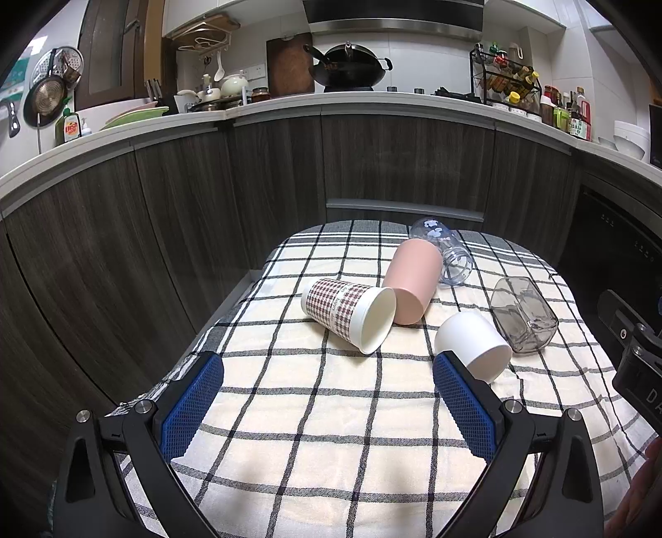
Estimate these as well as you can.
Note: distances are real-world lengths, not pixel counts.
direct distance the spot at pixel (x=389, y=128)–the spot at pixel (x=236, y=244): 76 centimetres.
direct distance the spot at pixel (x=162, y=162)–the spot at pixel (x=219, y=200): 32 centimetres.
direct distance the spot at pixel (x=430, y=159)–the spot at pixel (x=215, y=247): 83 centimetres.
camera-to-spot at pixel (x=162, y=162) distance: 56 centimetres.
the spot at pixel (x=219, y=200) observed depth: 87 centimetres.
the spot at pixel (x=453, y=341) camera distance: 22 centimetres.
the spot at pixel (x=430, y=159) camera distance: 72 centimetres.
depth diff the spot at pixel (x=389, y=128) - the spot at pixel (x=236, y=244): -33 centimetres.
